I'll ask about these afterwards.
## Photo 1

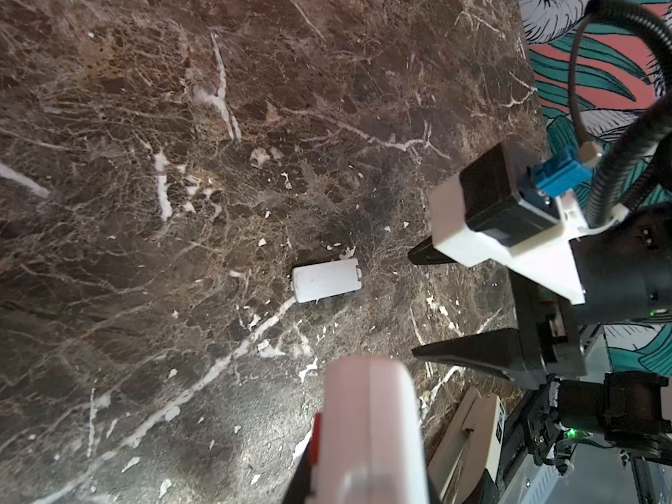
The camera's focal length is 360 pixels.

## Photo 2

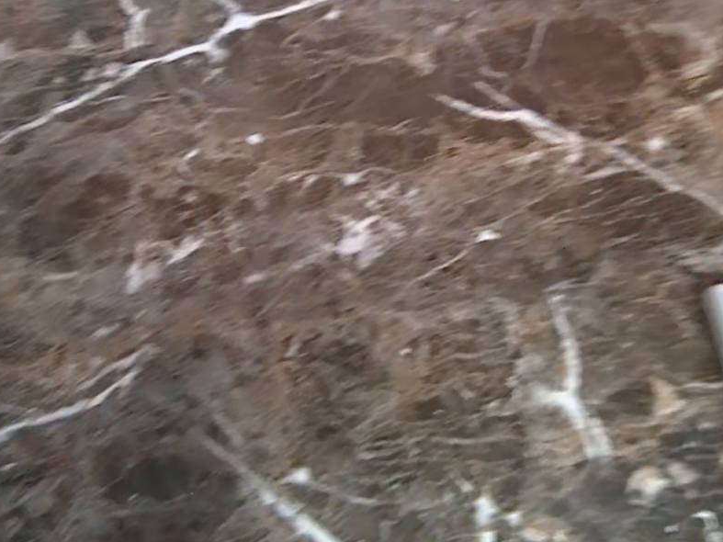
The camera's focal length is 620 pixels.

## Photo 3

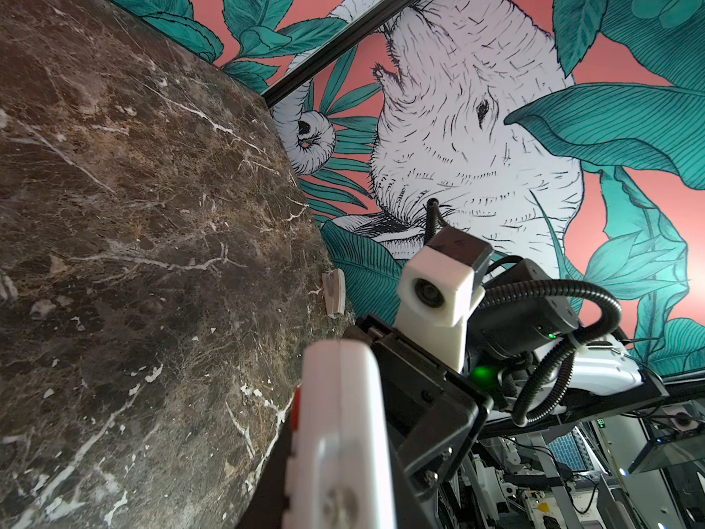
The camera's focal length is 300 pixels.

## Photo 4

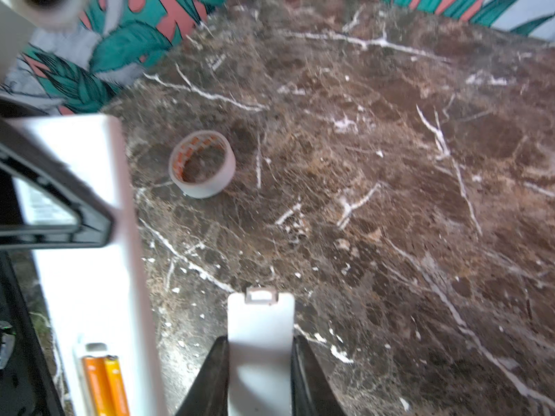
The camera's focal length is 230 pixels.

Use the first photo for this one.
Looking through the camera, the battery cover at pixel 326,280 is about 282 mm away.
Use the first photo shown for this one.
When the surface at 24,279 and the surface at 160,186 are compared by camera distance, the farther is the surface at 160,186.
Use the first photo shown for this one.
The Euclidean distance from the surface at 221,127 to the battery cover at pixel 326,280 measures 127 mm.
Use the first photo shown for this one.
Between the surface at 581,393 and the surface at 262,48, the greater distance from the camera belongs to the surface at 581,393.
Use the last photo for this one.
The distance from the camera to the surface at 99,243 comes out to 101 mm.
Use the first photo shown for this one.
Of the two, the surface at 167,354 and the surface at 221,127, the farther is the surface at 221,127.
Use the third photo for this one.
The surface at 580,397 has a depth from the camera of 408 mm.
